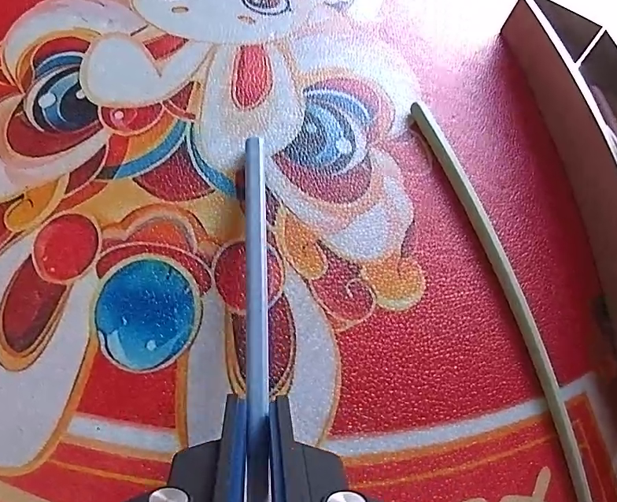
ok so point [607, 101] and point [112, 351], which one is further away from the camera in this shot
point [607, 101]
Is point [162, 374] in excess of 7 centimetres from the lens? Return a boolean.
true
Looking at this photo, what's the depth of point [505, 167]? A rough figure will do.
approx. 23 centimetres
Distance, point [246, 155] to point [112, 351]? A rough figure will do.
approx. 9 centimetres
